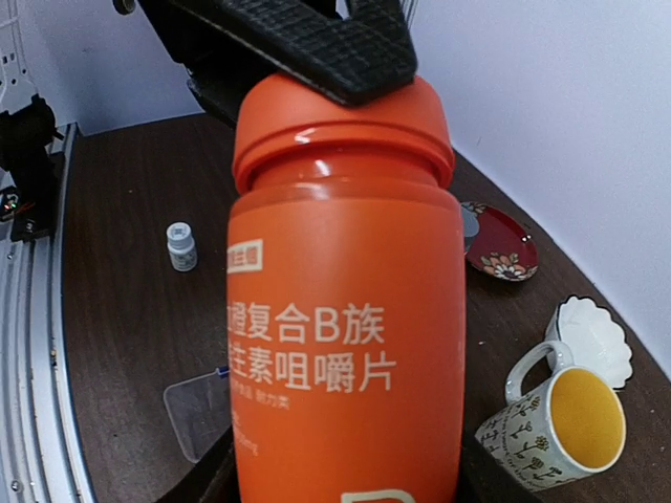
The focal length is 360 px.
Q: Which is nearer to the camera, would you say: the spot at pixel (349, 396) or the spot at pixel (110, 363)? Reply in plain English.
A: Looks like the spot at pixel (349, 396).
Q: Which is nearer to the camera, would you say: the spot at pixel (617, 91) or the spot at pixel (132, 58)? Reply in plain English.
A: Looks like the spot at pixel (617, 91).
Q: Which is nearer to the camera, would you say: the spot at pixel (214, 386) or the spot at pixel (108, 104)? Reply in plain English.
A: Looks like the spot at pixel (214, 386).
Q: Is the spot at pixel (178, 173) less than 800 millimetres out from the lens? (Y/N)
A: Y
Q: How distant is the spot at pixel (214, 386) from the spot at pixel (349, 396)? Reply in plain English.
A: About 275 millimetres apart.
